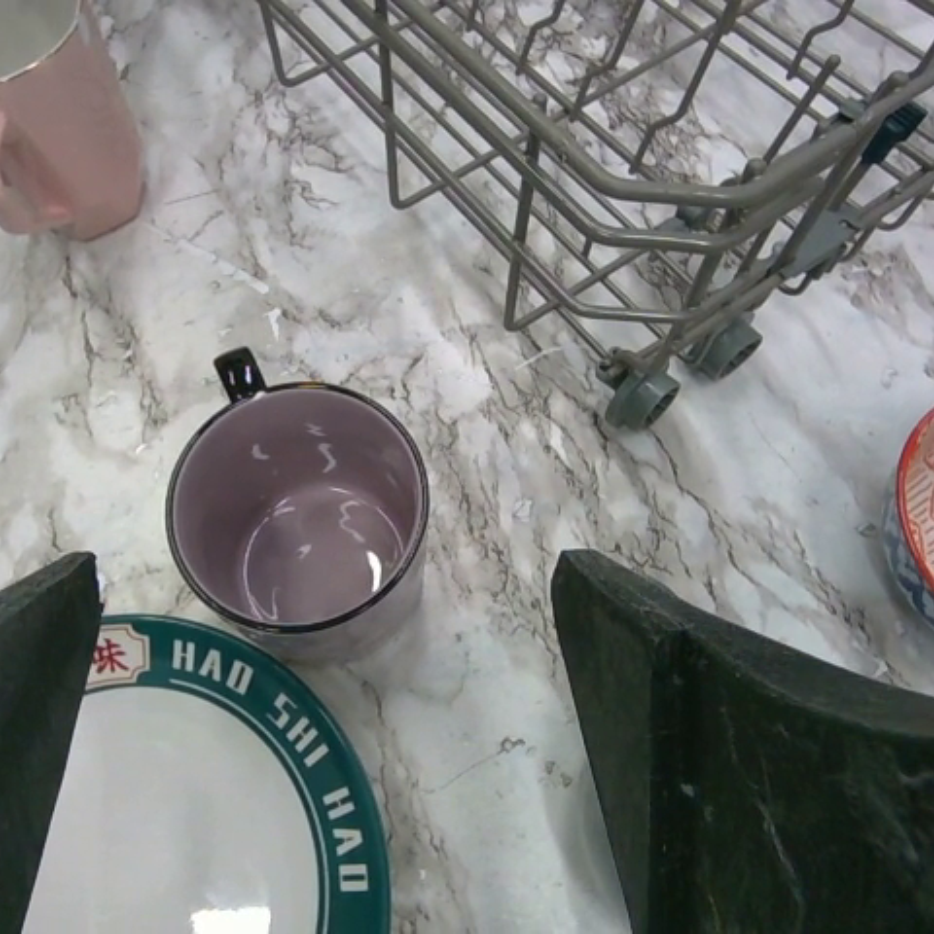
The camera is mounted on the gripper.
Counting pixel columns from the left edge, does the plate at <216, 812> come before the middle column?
yes
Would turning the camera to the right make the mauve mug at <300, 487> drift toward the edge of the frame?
yes
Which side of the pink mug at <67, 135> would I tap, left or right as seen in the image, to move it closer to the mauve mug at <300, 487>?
left
